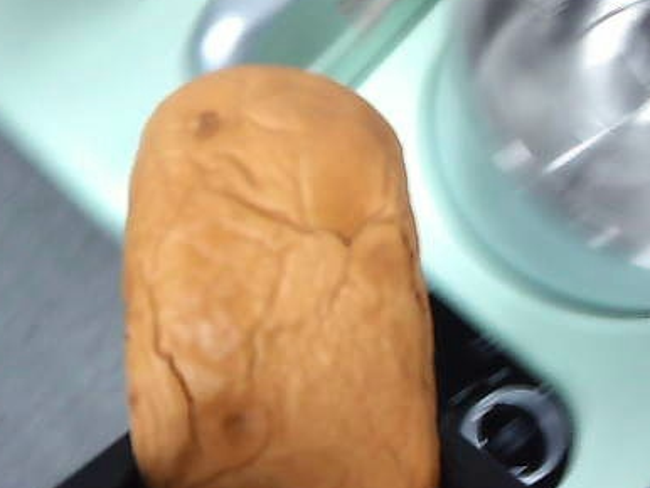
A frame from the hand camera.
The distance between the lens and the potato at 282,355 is 0.10 meters.
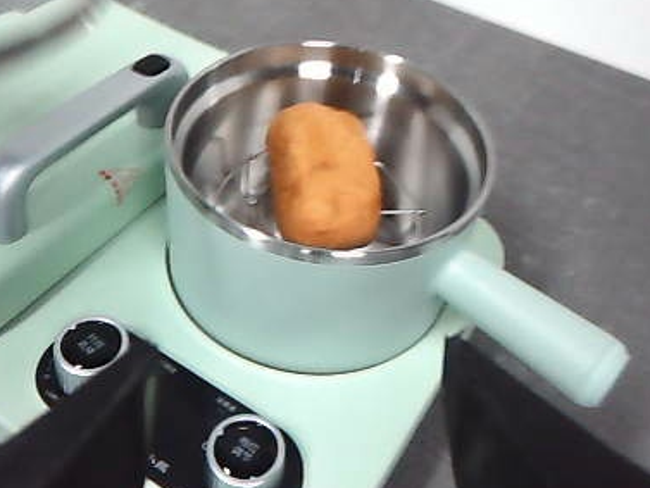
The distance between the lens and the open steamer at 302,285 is 0.34 meters.
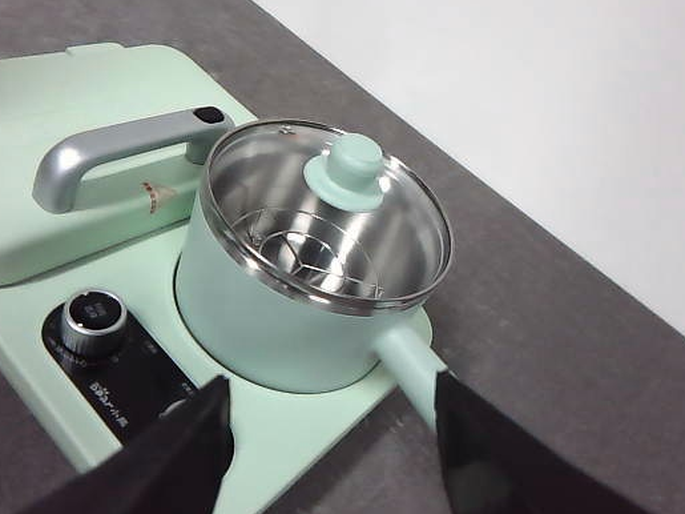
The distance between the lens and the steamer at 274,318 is 0.32 meters.
